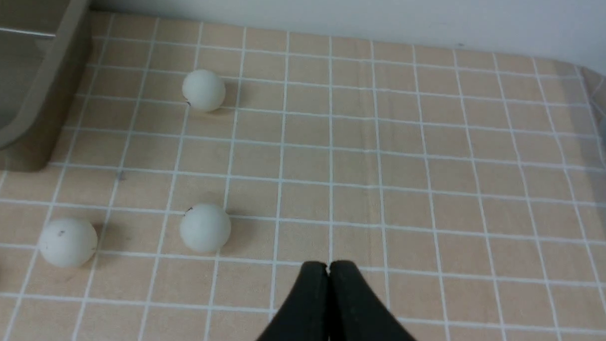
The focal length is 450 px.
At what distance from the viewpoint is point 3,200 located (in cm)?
38.8

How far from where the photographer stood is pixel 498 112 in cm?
48.6

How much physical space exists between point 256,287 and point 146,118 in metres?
0.200

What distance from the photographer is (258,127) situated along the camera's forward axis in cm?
45.0

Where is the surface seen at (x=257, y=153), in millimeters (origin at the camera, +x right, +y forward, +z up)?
(-43, 435, 17)

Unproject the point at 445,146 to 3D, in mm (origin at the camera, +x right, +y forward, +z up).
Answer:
(145, 457, 24)

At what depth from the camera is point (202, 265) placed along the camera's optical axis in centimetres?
37.4

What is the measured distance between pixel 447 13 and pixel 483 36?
0.057 meters

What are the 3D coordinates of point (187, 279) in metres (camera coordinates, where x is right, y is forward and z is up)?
(-0.093, 0.367, -0.088)

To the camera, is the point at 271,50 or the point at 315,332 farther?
the point at 271,50

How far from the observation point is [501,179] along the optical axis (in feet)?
1.455

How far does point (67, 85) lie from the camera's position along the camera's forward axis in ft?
1.371

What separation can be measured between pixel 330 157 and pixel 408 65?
0.515 feet

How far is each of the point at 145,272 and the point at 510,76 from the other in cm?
43.4

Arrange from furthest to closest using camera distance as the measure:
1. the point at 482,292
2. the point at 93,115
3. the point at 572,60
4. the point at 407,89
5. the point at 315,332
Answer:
the point at 572,60, the point at 407,89, the point at 93,115, the point at 482,292, the point at 315,332

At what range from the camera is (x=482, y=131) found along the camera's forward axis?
1.546 feet

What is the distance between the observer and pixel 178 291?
1.186 feet

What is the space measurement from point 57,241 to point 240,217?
140mm

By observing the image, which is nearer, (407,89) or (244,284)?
(244,284)

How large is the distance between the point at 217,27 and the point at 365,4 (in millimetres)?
166

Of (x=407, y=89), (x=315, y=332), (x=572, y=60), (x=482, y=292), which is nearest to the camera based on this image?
(x=315, y=332)

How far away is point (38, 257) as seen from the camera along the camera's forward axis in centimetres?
36.6
